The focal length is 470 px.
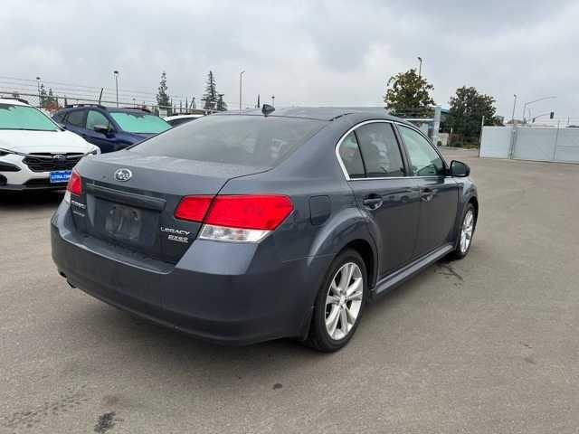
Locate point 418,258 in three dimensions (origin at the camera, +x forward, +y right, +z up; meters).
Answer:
(4.12, 1.13, -0.36)

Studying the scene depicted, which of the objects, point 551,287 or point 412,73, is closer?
point 551,287

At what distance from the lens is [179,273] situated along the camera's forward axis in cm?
239

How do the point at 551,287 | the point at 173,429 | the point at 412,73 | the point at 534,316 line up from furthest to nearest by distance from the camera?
the point at 412,73 > the point at 551,287 > the point at 534,316 > the point at 173,429

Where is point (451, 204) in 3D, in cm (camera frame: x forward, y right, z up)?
(464, 160, 12)

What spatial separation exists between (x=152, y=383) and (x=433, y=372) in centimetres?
168

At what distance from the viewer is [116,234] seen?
2.73 metres

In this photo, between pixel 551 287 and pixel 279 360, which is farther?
pixel 551 287

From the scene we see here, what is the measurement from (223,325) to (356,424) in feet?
2.75

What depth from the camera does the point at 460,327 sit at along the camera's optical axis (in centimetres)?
360

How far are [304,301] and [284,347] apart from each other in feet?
2.14

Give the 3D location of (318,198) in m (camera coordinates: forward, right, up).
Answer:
(2.72, 0.17, 0.11)

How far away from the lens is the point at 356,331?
3434mm

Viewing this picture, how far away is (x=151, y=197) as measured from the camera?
8.33 feet

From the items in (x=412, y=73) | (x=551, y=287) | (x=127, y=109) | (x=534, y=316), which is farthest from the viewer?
(x=412, y=73)

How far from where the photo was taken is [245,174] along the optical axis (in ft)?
8.39

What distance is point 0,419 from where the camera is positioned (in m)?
2.30

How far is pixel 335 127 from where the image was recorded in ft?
10.4

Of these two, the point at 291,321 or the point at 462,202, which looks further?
the point at 462,202

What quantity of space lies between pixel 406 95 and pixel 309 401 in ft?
146

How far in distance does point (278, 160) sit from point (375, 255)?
101 centimetres

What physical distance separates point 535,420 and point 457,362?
2.07 ft

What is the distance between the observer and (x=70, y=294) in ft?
12.6
